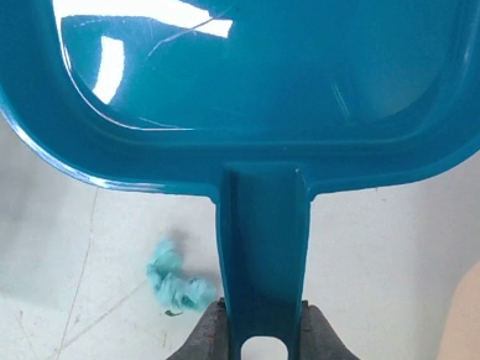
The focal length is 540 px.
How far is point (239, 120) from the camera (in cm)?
13.2
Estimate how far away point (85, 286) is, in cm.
36.6
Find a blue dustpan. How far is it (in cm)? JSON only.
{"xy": [254, 81], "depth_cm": 12.9}
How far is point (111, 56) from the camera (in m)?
0.13
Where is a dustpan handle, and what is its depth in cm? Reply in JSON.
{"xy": [265, 201], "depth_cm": 12.3}
